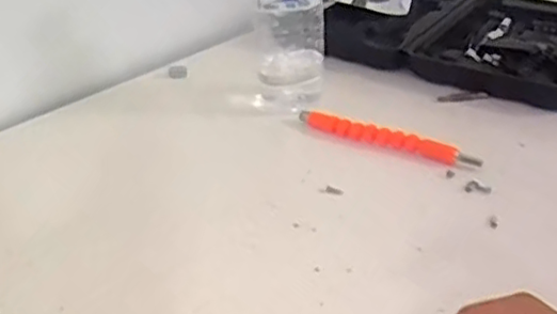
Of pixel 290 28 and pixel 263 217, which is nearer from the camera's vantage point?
pixel 263 217

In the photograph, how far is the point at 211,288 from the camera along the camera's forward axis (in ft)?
1.533

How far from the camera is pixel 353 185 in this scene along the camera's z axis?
1.786ft

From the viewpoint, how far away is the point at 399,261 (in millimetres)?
478

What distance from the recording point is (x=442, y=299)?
44.4cm

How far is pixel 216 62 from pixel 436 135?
25.6 centimetres

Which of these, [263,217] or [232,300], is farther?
[263,217]

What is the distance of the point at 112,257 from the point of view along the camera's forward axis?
1.647ft

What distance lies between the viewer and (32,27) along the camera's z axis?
2.179 ft

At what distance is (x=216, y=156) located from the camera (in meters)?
0.597

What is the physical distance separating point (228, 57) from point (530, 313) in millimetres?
482

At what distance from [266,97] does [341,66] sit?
9.9 cm

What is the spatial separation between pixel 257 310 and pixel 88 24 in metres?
0.359

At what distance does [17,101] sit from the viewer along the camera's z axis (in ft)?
2.253

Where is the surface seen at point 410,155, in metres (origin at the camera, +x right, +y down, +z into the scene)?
(0.109, -0.001, 0.572)

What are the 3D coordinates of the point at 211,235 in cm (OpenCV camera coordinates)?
(-4.9, 5.8, 51.6)

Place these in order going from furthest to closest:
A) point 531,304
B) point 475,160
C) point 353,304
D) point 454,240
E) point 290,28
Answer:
point 290,28, point 475,160, point 454,240, point 353,304, point 531,304

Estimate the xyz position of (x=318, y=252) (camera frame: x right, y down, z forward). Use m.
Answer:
(0.028, 0.067, 0.486)

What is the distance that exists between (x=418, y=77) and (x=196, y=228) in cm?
28.2

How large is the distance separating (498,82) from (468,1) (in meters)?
0.177

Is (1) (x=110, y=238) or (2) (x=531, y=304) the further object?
(1) (x=110, y=238)

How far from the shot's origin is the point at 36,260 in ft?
1.629

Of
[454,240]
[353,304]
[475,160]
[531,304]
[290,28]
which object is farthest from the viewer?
[290,28]
